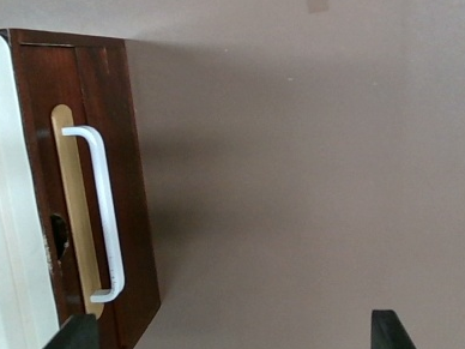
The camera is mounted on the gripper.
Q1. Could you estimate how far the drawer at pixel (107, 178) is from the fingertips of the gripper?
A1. About 0.293 meters straight-line.

